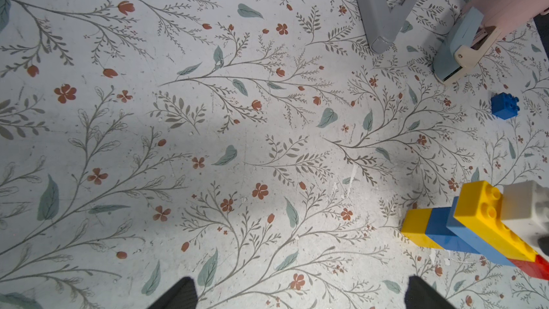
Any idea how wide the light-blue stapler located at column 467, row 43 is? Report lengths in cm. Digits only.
6.0
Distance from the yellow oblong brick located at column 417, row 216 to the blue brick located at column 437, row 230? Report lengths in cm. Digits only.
3.3
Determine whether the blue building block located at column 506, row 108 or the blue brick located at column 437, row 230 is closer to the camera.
blue brick
